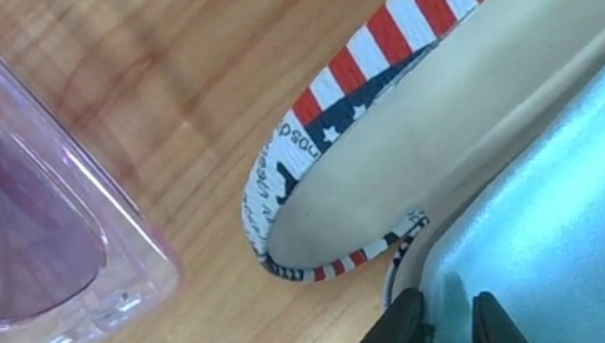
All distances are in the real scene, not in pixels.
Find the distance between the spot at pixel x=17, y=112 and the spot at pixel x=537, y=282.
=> My estimate is 9.7 cm.
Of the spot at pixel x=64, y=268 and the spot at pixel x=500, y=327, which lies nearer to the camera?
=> That would be the spot at pixel x=500, y=327.
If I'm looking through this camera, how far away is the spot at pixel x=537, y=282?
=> Maybe 13.9 cm.
